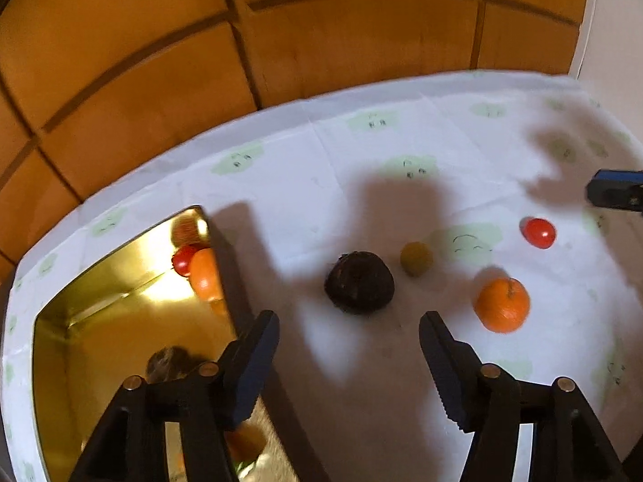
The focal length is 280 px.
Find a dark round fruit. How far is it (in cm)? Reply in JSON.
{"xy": [360, 282], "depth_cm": 18.0}
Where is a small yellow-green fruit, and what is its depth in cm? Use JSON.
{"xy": [416, 258], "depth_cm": 19.6}
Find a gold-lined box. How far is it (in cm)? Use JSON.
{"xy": [126, 270], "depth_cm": 18.9}
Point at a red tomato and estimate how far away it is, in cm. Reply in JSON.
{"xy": [538, 233], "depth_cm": 20.0}
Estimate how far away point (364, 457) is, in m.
0.135
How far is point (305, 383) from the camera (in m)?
0.165
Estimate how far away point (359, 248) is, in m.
0.222
